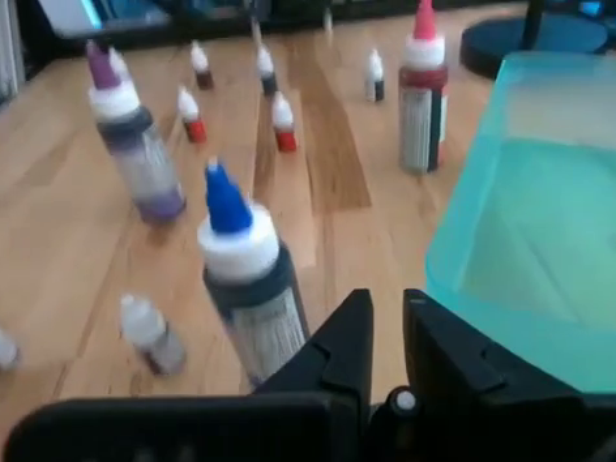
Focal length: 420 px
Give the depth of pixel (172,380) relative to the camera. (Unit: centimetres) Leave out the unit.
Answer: 22.5
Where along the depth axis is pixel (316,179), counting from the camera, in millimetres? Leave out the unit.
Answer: 339
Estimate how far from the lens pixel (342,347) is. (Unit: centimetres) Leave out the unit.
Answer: 7.3
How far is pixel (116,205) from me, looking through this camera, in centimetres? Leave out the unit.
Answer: 35.1
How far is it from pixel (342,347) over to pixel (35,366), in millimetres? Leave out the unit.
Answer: 237
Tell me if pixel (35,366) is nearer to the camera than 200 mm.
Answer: nope
